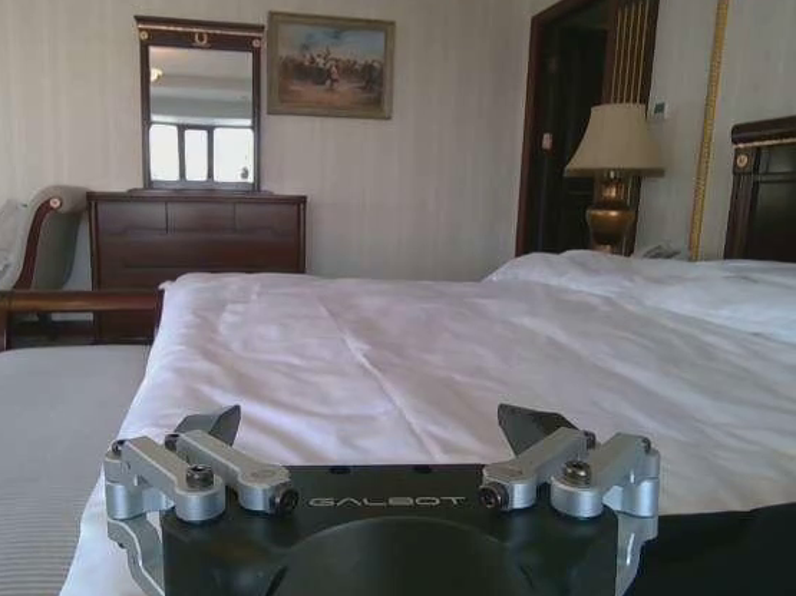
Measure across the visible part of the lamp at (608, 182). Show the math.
True size ≈ 56.8 cm
Opposite edges: (589, 225), (643, 106)
Size in pixels = √((643 − 589)² + (225 − 106)²) = 131 px
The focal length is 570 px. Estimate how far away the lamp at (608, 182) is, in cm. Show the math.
Distance = focal length × true size ÷ size in pixels = 570 × 56.8 ÷ 131 = 247.1 cm
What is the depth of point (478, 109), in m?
3.794
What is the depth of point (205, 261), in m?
3.084
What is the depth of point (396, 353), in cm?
88.4
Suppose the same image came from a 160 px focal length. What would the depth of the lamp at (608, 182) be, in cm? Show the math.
Distance = focal length × true size ÷ size in pixels = 160 × 56.8 ÷ 131 = 69.4 cm
